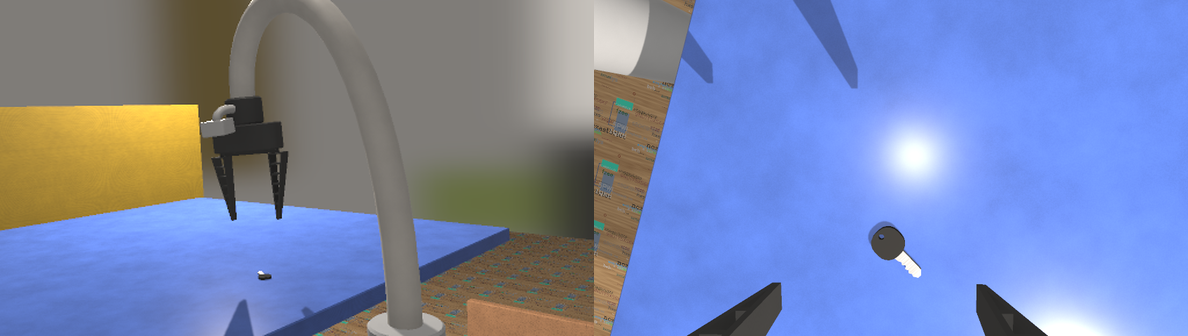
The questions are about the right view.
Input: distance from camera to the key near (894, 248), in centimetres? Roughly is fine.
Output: about 25 cm
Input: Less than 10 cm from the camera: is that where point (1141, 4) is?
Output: no
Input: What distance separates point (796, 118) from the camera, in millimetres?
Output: about 248 mm
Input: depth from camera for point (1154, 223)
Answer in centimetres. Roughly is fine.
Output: about 24 cm
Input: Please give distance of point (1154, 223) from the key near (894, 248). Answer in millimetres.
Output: about 175 mm
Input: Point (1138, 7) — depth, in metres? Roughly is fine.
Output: about 0.22 m
